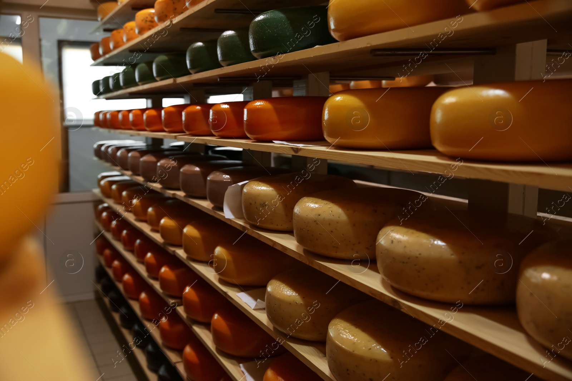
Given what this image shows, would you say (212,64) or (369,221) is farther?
(212,64)

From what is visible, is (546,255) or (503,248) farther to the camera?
(503,248)

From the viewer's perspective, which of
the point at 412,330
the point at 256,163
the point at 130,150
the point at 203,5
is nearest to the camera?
the point at 412,330

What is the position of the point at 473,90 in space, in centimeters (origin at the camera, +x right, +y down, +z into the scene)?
(34, -18, 85)

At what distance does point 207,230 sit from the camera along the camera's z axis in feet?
7.26

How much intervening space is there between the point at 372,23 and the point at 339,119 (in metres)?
0.24

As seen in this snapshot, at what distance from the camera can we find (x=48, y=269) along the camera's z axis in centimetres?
32

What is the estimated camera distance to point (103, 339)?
375 centimetres

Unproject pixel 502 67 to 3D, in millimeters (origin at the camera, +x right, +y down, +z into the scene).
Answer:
(504, -287, 1100)

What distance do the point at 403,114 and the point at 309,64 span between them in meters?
0.54

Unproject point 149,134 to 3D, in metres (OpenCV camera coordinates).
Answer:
(-0.83, -0.34, 2.89)

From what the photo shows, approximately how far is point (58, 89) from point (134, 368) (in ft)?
11.2

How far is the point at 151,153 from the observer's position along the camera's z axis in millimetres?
3133

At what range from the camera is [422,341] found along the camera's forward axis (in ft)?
3.65

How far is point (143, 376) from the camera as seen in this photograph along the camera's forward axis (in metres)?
3.19

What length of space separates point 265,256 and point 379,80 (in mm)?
1076

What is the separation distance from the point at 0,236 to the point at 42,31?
5.03 metres

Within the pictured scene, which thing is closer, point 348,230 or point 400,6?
point 400,6

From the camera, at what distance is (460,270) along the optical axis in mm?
906

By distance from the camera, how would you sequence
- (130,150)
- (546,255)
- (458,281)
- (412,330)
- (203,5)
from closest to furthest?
1. (546,255)
2. (458,281)
3. (412,330)
4. (203,5)
5. (130,150)

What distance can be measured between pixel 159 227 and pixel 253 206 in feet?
3.98

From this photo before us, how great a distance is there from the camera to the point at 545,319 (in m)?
0.71

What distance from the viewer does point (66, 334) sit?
0.91 feet
